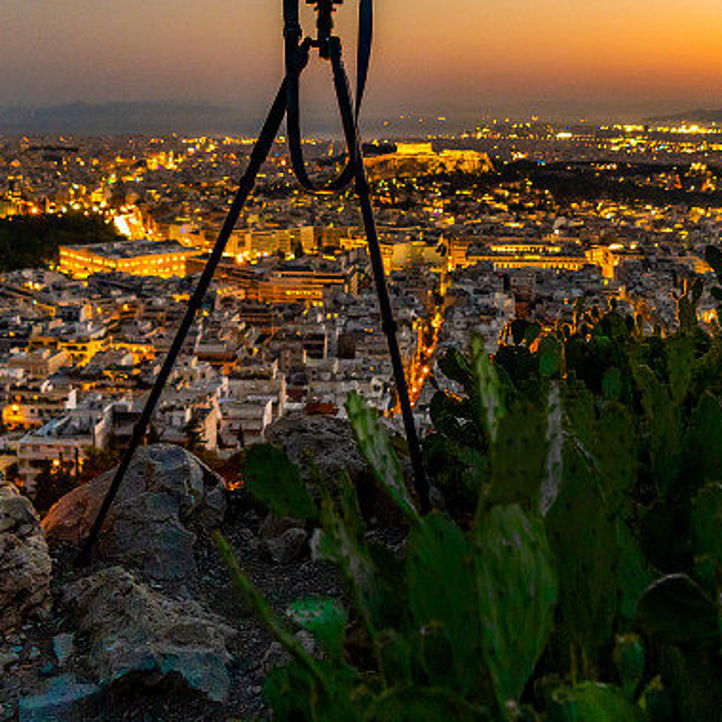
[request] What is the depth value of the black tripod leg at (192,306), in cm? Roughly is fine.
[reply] 245 centimetres
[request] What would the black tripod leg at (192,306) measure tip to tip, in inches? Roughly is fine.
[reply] 46 inches
